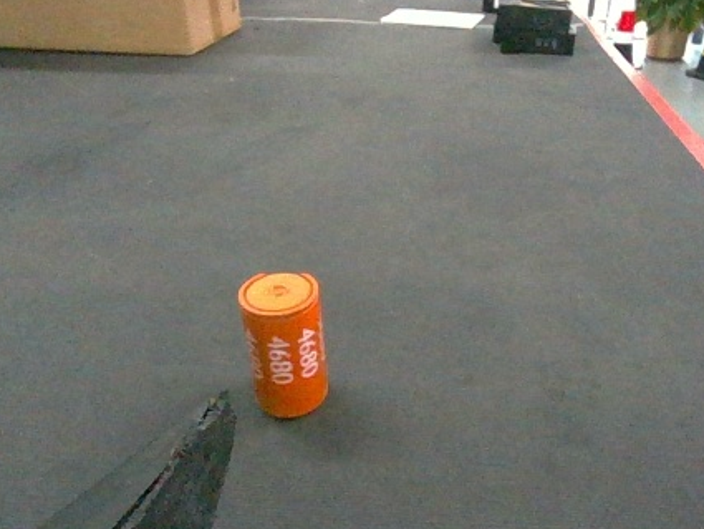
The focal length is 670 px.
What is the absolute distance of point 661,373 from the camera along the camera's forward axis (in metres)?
0.435

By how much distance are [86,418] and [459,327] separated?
0.254m

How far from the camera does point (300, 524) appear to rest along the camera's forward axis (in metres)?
0.349

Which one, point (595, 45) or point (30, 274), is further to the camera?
point (595, 45)

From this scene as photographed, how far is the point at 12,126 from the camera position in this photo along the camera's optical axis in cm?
90.5

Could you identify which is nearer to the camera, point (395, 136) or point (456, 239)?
point (456, 239)

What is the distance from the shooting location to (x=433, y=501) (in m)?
0.355

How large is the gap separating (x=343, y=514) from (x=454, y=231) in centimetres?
33.6

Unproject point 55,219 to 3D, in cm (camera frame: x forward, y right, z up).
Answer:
(66.7, -28.1, 4.3)

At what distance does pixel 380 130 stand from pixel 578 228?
0.339 m

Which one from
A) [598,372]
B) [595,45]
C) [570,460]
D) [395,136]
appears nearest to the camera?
[570,460]

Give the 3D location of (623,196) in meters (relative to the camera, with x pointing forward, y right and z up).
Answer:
(0.689, 0.291, 0.073)

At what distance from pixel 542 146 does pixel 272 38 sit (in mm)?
720

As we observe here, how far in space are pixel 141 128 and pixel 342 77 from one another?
34.7 cm

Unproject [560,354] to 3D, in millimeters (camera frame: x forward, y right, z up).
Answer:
(458, 147, -64)

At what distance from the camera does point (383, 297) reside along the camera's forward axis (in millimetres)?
529

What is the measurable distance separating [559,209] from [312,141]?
0.329 metres

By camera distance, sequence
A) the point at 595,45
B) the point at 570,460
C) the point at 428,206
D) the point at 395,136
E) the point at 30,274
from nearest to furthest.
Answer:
1. the point at 570,460
2. the point at 30,274
3. the point at 428,206
4. the point at 395,136
5. the point at 595,45

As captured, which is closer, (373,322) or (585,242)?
(373,322)

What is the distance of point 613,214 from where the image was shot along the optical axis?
649mm

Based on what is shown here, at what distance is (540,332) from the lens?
1.577ft

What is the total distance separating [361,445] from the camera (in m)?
0.392

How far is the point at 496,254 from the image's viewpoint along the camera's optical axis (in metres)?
0.586
